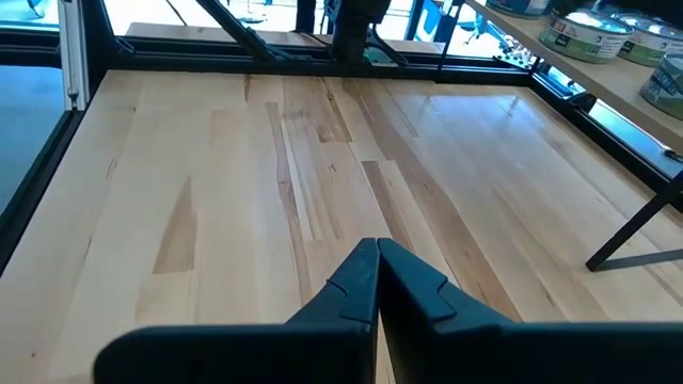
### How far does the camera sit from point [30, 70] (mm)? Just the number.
465

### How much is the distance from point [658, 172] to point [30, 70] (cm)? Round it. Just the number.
87

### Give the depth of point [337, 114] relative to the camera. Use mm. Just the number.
498

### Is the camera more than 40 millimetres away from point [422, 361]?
yes

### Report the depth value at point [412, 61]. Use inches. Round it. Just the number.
26

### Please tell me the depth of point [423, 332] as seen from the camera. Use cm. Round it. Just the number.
6

